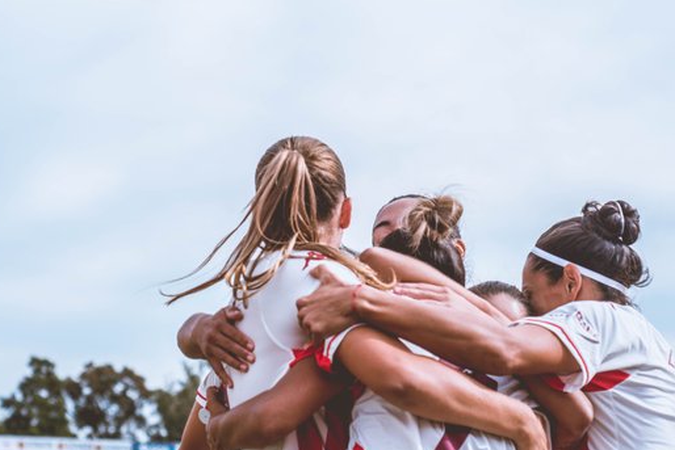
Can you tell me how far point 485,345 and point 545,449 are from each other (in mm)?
414

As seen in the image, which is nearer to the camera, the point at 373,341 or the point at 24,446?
the point at 373,341

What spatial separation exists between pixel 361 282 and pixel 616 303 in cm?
114

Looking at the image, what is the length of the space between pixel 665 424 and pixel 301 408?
1362mm

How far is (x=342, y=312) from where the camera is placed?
2.80 m

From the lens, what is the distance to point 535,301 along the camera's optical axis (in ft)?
12.4

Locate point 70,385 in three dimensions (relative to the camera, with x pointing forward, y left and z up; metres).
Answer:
(60.67, 15.80, -9.47)

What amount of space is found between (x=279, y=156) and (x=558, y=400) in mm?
1126

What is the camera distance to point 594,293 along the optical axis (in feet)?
12.0

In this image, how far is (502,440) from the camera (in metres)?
2.91

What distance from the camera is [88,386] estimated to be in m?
60.7

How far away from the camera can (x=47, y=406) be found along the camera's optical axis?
60010mm

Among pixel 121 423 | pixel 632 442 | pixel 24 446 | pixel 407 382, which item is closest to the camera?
pixel 407 382

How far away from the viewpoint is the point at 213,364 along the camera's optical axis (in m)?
3.15

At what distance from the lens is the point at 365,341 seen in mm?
2774

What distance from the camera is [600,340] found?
3209 millimetres

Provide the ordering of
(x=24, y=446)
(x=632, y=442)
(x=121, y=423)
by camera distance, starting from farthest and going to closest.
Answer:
(x=121, y=423) → (x=24, y=446) → (x=632, y=442)

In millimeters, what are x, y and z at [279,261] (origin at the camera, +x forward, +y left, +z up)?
(2968, 170, -107)

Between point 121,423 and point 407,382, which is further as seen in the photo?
point 121,423

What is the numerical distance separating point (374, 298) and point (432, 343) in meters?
0.20

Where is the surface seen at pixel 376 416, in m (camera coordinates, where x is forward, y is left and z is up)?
(2.83, -0.11, -0.53)

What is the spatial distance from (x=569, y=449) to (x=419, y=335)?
0.82 metres
